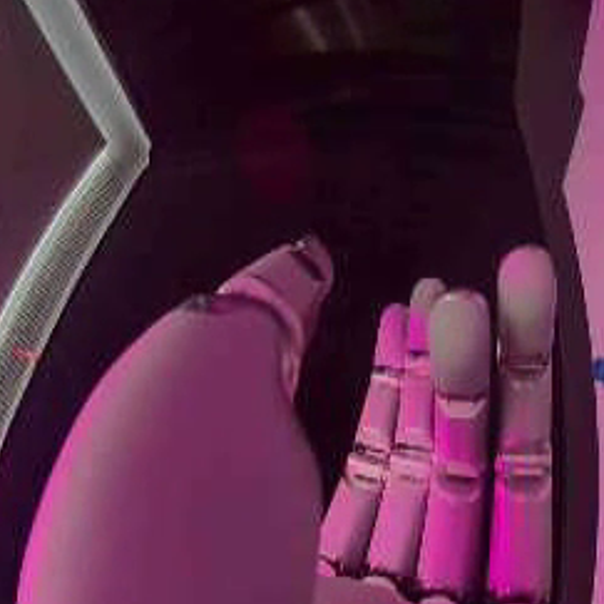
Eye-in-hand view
camera-to-point [80, 172] distance (metres)	1.30
point [16, 237] depth from viewpoint (metres)	1.08
point [65, 259] camera distance (metres)	1.23
point [60, 304] distance to camera (metres)	1.21
depth to point [26, 339] (metres)	1.09
depth of point [60, 274] (metres)	1.21
distance camera to point [60, 140] (metres)	1.23
